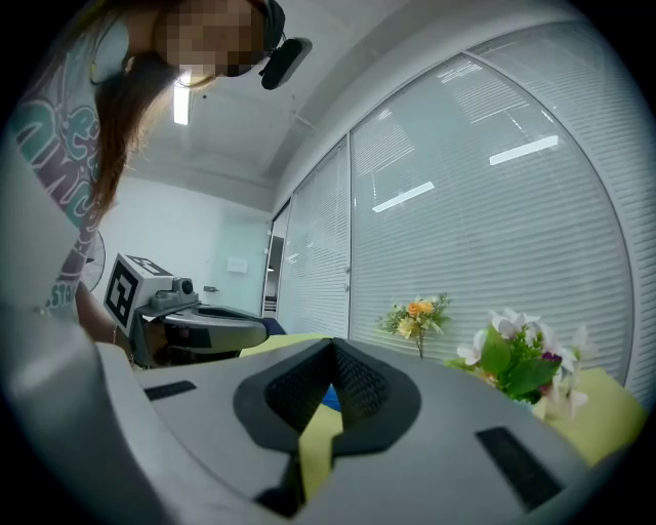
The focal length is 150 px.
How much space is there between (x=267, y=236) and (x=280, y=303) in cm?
139.8

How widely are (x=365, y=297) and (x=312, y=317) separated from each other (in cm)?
49.9

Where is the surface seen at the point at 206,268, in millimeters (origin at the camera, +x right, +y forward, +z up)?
(-1787, 1907, -84)

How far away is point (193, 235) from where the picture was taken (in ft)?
6.060

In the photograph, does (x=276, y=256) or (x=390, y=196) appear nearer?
(x=390, y=196)

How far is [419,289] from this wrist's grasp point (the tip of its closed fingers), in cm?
52.1

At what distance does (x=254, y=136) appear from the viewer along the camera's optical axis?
6.465 ft

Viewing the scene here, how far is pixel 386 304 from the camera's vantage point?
1.995ft

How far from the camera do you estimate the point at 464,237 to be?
40.4cm

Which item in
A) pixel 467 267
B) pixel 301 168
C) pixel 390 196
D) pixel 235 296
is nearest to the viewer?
pixel 467 267

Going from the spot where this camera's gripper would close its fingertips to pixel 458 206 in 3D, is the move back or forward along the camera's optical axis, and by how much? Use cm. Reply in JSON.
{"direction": "forward", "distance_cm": 32.0}

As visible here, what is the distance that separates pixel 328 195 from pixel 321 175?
0.366 metres

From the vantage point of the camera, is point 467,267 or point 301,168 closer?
point 467,267

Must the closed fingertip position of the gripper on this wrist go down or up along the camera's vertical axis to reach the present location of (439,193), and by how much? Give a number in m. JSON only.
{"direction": "up", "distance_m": 0.313}

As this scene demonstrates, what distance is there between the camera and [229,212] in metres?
2.208

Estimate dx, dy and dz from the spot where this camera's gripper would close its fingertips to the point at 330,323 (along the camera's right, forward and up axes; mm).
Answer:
(9, 764, -303)

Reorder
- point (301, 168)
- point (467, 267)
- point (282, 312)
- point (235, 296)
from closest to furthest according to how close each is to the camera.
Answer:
point (467, 267), point (282, 312), point (301, 168), point (235, 296)

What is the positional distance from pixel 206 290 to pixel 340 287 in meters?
2.088

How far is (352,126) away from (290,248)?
128.4 cm

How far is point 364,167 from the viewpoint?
2.866 ft

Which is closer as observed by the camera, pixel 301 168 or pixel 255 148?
pixel 301 168

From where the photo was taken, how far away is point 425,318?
387 millimetres

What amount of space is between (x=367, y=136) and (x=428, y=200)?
749 mm

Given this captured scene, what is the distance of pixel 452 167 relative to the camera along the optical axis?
444 millimetres

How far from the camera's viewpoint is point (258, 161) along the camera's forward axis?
2.440m

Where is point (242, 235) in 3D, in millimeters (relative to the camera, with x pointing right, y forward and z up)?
(-1411, 2294, 434)

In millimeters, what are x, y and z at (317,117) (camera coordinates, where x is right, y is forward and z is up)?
(-182, 1721, 2043)
